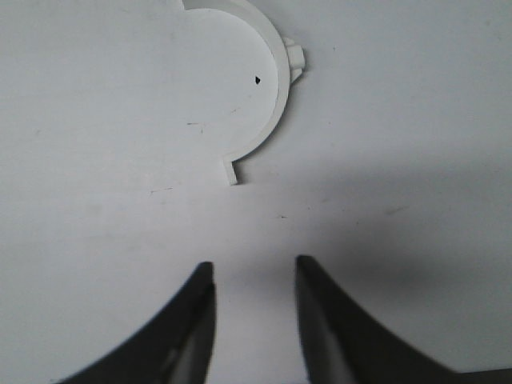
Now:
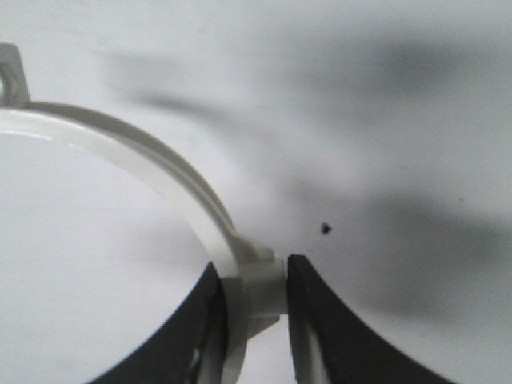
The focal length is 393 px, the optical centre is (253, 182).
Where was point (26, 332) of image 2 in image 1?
[69, 185]
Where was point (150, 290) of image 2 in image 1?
[149, 141]
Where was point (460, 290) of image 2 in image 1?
[344, 108]
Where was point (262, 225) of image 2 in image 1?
[213, 85]
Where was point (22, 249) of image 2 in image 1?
[66, 124]
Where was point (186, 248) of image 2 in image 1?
[169, 108]
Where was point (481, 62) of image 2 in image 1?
out of view
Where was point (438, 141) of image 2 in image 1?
[303, 17]
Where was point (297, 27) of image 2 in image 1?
out of view
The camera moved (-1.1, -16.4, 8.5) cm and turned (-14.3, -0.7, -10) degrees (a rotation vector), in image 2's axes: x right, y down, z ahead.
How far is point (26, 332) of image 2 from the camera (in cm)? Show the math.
Match in image 1: (69, 185)
Lens distortion: small
Corrected for the turn = (69, 185) rotated by (14.3, 0.7, 10) degrees = (79, 52)
Parallax in y = 52 − 332 = -280 px
Pixels from centre = 52 − 182 = -130 px
Depth = (focal length × move down − pixels from centre × move ahead) ÷ parallax = (393 × (-16.4) − (-130) × 8.5) ÷ (-280) = (-6445.2 − (-1105)) ÷ (-280) = -5340.2 ÷ (-280) = 19.1 cm
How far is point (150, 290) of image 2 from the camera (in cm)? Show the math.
Match in image 1: (149, 141)
Lens distortion: small
Corrected for the turn = (149, 141) rotated by (14.3, 0.7, 10) degrees = (166, 19)
Parallax in y = 19 − 290 = -271 px
Pixels from centre = 19 − 182 = -163 px
Depth = (focal length × move down − pixels from centre × move ahead) ÷ parallax = (393 × (-16.4) − (-163) × 8.5) ÷ (-271) = (-6445.2 − (-1385.5)) ÷ (-271) = -5059.7 ÷ (-271) = 18.7 cm
